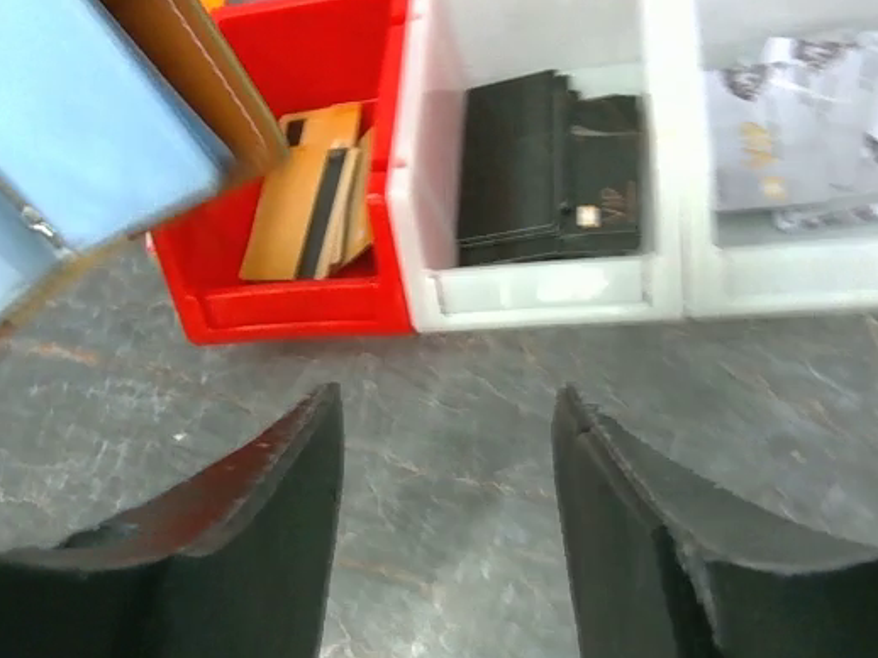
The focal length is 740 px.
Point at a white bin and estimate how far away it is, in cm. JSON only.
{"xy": [561, 5], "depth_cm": 37.0}
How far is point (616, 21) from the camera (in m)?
0.375
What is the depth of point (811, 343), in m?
0.316
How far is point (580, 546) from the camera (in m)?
0.114
